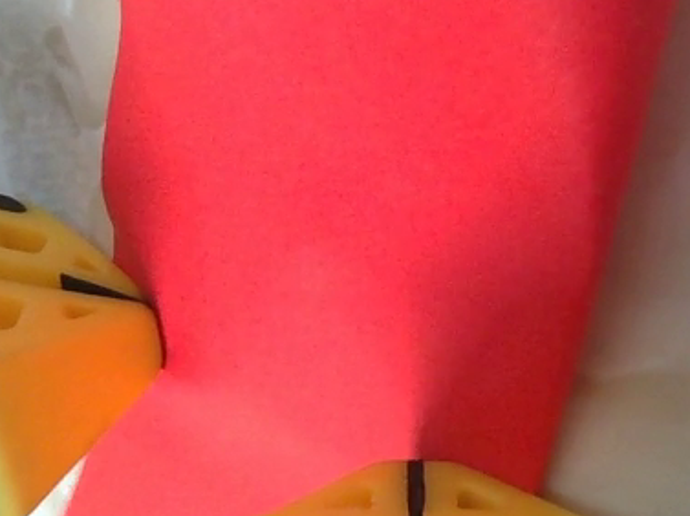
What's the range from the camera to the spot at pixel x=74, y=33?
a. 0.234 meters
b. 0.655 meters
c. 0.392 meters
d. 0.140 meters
d. 0.140 meters
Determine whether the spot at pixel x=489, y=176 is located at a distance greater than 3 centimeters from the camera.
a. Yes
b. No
a. Yes
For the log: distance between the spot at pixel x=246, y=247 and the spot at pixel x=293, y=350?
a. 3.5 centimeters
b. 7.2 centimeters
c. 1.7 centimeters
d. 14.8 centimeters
c. 1.7 centimeters
